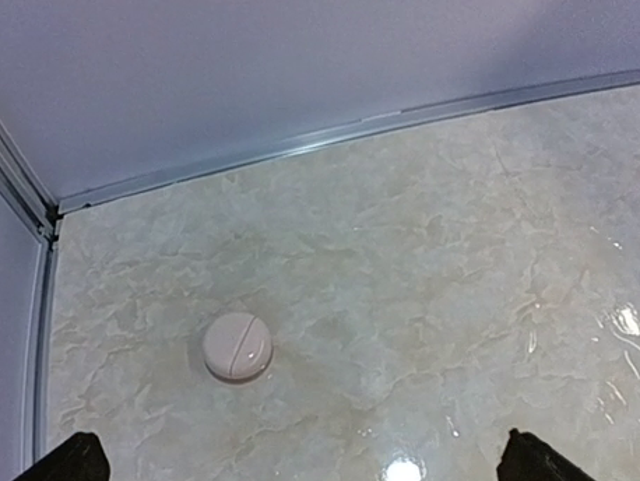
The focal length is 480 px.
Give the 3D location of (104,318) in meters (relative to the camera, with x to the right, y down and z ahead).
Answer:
(-0.177, 0.065, 0.360)

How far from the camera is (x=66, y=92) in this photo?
1.242ft

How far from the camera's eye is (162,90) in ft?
1.333

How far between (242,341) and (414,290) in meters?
0.132

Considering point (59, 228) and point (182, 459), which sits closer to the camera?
point (182, 459)

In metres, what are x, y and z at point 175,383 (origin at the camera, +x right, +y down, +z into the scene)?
(-0.104, 0.104, 0.323)

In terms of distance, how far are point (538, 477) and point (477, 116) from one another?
43.3 cm

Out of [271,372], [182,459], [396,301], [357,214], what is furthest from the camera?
[357,214]

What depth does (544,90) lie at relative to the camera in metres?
0.487

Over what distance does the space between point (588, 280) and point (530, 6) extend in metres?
0.282

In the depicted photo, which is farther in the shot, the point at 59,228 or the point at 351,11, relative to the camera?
the point at 59,228

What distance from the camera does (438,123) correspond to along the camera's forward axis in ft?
1.504

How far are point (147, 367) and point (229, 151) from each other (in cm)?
23.6

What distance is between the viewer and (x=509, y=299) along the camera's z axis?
338 millimetres

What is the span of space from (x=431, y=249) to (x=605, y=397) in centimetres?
17.7

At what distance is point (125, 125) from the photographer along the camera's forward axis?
42.4 cm

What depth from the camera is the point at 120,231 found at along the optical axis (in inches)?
16.28

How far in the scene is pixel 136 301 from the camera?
1.206 ft

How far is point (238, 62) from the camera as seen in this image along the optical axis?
40.5 cm

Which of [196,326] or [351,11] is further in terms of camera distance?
[351,11]

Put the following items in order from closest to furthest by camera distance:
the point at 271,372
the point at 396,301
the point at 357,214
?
the point at 271,372
the point at 396,301
the point at 357,214

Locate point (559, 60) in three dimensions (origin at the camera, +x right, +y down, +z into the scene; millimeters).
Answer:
(281, -206, 480)

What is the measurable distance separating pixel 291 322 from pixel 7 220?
12.21 inches
